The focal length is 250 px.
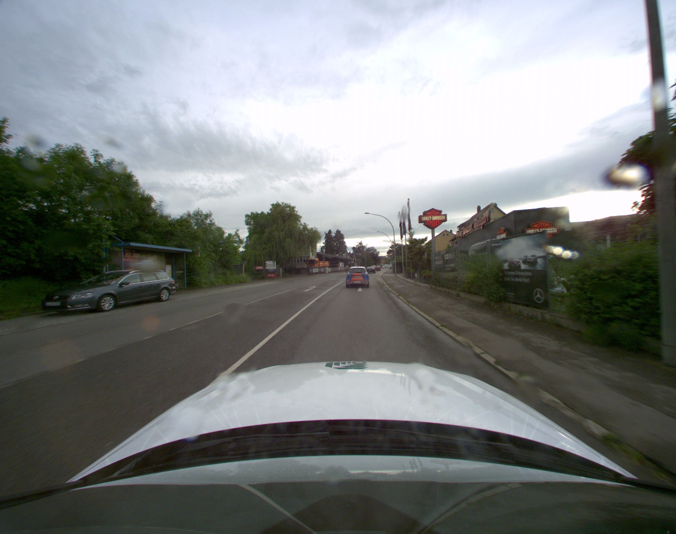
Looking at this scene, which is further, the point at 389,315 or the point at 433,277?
the point at 433,277

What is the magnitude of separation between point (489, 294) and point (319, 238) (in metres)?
45.4

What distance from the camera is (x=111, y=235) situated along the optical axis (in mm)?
14996

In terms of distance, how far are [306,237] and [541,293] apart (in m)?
43.2

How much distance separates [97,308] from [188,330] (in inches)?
228

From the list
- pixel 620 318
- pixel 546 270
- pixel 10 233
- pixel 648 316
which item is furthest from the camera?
pixel 10 233

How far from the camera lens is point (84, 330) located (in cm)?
610

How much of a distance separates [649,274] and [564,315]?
1.93 metres

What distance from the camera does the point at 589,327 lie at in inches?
173

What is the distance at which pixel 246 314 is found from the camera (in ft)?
25.9

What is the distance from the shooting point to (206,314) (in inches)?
316

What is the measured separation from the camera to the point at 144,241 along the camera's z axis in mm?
15557

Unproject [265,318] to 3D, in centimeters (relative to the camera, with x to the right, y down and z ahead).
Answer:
(-221, 151, 727)

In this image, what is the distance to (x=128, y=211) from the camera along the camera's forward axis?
610 inches

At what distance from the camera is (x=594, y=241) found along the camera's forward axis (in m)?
4.66

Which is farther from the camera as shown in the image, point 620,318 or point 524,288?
point 524,288

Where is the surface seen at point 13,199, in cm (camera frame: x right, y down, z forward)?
(-1258, -250, 965)

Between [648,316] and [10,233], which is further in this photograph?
[10,233]

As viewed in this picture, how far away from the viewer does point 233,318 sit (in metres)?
7.28

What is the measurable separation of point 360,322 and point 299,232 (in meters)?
42.3

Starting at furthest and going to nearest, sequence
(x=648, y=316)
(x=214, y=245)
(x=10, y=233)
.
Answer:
(x=214, y=245), (x=10, y=233), (x=648, y=316)

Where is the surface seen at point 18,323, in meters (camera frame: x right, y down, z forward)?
(-8.93, 1.58, 6.96)

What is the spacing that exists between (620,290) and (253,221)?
49950 millimetres
